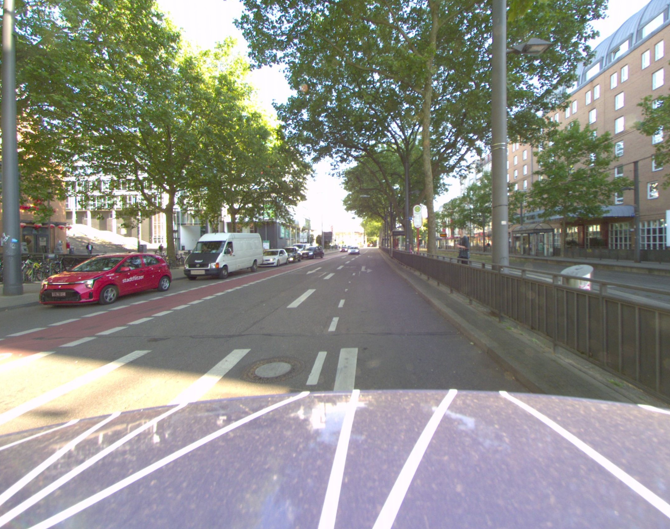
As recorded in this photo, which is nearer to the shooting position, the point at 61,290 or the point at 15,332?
the point at 15,332

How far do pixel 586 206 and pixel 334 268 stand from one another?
73.2ft

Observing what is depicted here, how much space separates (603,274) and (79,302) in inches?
846

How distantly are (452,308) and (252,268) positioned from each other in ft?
48.6

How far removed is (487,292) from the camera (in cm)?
510

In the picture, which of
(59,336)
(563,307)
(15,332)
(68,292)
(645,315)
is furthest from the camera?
(68,292)

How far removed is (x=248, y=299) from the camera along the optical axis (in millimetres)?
9593

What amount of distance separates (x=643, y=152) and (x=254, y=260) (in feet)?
132

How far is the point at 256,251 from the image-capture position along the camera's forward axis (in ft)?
63.6

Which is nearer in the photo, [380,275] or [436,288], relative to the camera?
[436,288]

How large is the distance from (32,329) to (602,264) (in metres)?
25.0

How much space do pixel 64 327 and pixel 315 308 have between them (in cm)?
565

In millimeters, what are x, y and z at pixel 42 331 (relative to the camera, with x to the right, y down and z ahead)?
(-6426, 1446, 6963)

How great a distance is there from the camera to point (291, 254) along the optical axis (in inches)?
1133

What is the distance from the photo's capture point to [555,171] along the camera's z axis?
821 inches

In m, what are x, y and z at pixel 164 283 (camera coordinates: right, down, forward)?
(-6.35, 0.67, 11.36)

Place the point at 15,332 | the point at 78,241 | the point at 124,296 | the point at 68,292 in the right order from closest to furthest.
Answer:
1. the point at 15,332
2. the point at 68,292
3. the point at 124,296
4. the point at 78,241

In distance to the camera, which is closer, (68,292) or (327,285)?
(68,292)

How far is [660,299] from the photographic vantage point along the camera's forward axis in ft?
25.2

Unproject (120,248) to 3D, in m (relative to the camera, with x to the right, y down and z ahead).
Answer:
(-36.45, -2.78, 51.90)

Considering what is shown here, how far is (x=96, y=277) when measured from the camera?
8880 mm

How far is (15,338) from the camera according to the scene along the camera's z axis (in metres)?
6.49

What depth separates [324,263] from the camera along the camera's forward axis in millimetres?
26273
